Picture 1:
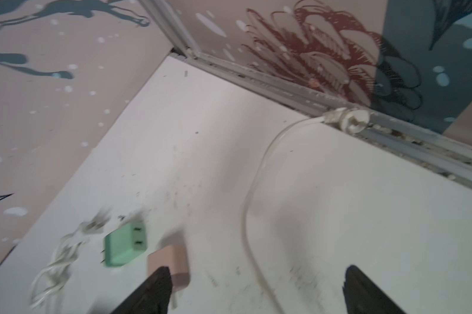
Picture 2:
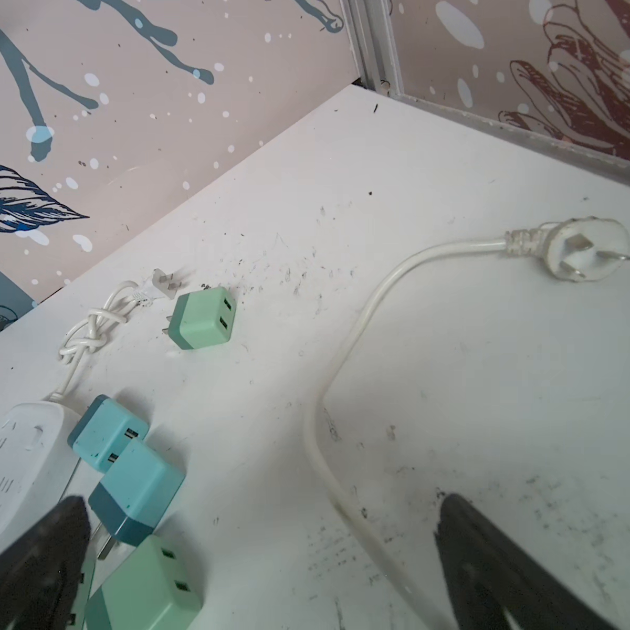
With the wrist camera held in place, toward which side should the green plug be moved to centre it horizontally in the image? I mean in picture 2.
Right.
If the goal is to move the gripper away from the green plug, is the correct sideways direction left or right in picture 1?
Right.
